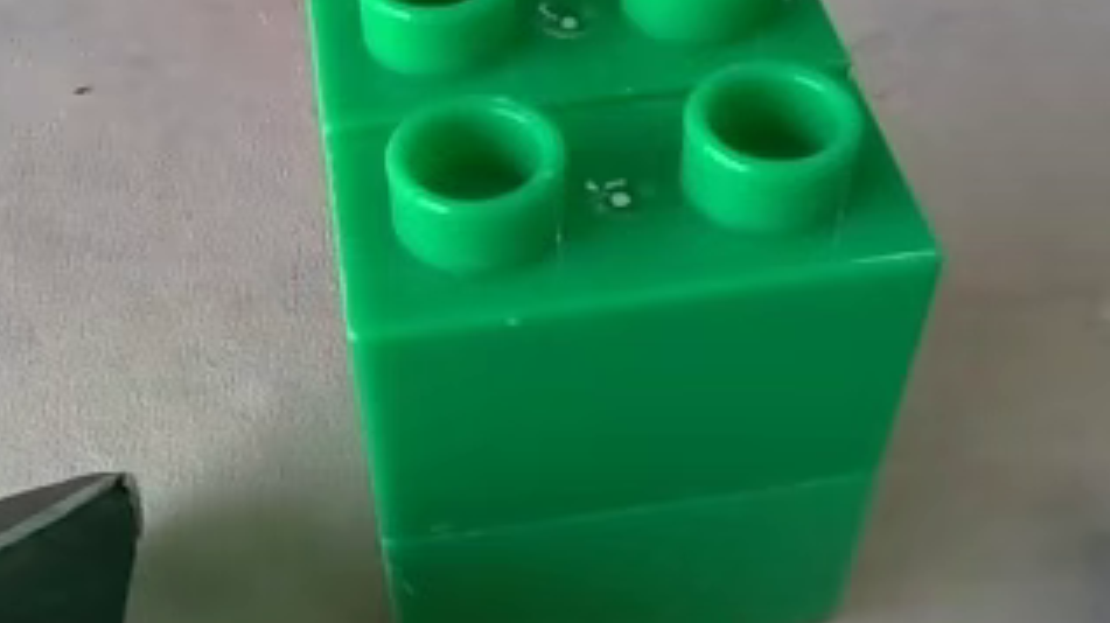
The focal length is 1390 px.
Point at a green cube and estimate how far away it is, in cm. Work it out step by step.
Pixel: (635, 246)
Edges: (347, 306), (917, 211)
Size in the image = sqrt((917 - 347)^2 + (306 - 211)^2) = 578 px
True size: about 3.1 cm
Depth = focal length * true size / size in the image = 1390 * 3.1 / 578 = 7.5 cm
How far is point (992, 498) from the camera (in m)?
0.103
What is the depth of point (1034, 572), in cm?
10.0
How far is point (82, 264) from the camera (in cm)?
12.2
